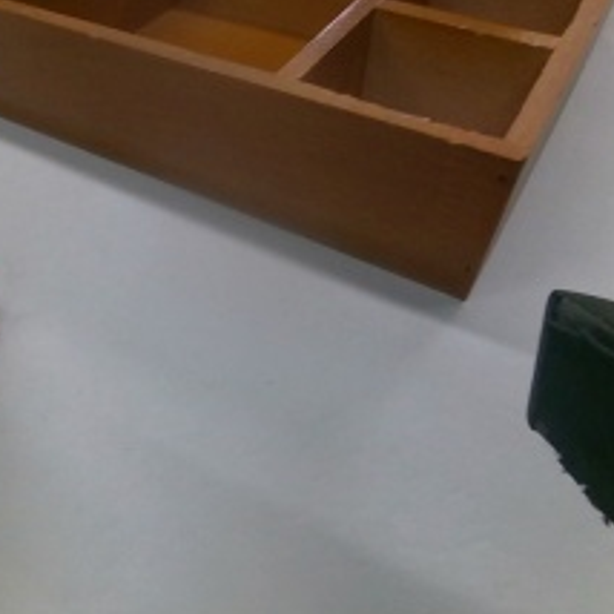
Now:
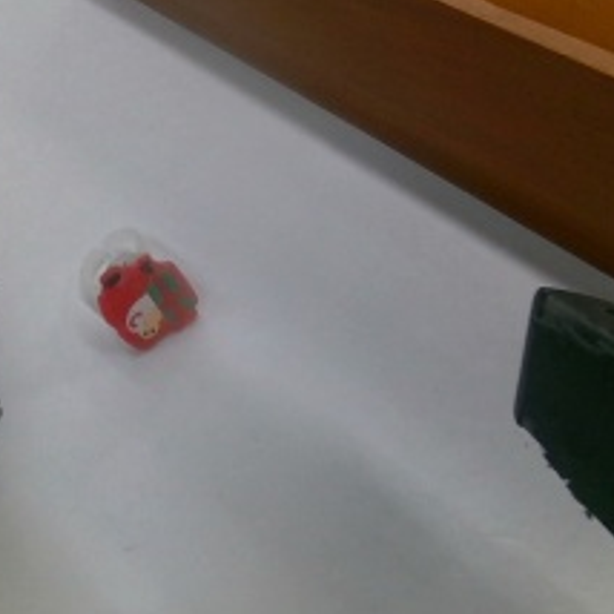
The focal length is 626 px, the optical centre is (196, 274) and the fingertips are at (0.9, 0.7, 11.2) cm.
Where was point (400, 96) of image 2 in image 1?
[151, 134]
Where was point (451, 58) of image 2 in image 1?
[173, 96]
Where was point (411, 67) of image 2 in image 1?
[151, 109]
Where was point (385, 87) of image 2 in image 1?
[139, 129]
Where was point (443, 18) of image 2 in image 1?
[156, 66]
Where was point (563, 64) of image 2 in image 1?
[240, 85]
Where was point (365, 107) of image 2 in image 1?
[131, 150]
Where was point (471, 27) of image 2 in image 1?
[175, 68]
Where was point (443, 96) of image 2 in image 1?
[178, 127]
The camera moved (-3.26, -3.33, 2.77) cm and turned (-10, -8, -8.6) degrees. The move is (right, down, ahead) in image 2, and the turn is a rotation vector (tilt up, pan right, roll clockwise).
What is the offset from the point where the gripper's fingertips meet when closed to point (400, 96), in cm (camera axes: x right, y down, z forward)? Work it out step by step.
Same point in image 1: (151, 134)
Lens distortion: small
With the camera's turn undone = (151, 134) rotated by (10, 8, 8.6) degrees = (270, 14)
Parallax in x = 270 - 400 = -130 px
Pixels from centre = 270 - 196 = 74 px
Depth = (focal length * move right - pixels from centre * move ahead) / parallax = (626 * (-3.26) - 74 * 2.77) / (-130) = (-2040.76 - 204.98) / (-130) = -2245.74 / (-130) = 17.3 cm
Right of the camera = (x - centre x) * depth / focal length = (400 - 196) * 17.3 / 626 = 5.6 cm
Down from the camera = (y - centre y) * depth / focal length = (96 - 274) * 17.3 / 626 = -4.9 cm
Offset = (right, down, depth) - fingertips = (5.6, -4.9, 17.3) - (0.9, 0.7, 11.2) = (4.7, -5.6, 6.1) cm
Between the fingers? no
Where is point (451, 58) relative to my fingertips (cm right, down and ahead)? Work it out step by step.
Same point in image 1: (173, 96)
Lens distortion: small
With the camera's turn undone = (173, 96) rotated by (10, 8, 8.6) degrees = (300, -26)
Parallax in x = 300 - 451 = -151 px
Pixels from centre = 300 - 196 = 104 px
Depth = (focal length * move right - pixels from centre * move ahead) / parallax = (626 * (-3.26) - 104 * 2.77) / (-151) = (-2040.76 - 288.08) / (-151) = -2328.84 / (-151) = 15.4 cm
Right of the camera = (x - centre x) * depth / focal length = (451 - 196) * 15.4 / 626 = 6.3 cm
Down from the camera = (y - centre y) * depth / focal length = (58 - 274) * 15.4 / 626 = -5.3 cm
Offset = (right, down, depth) - fingertips = (6.3, -5.3, 15.4) - (0.9, 0.7, 11.2) = (5.4, -6.0, 4.2) cm
Between the fingers? no
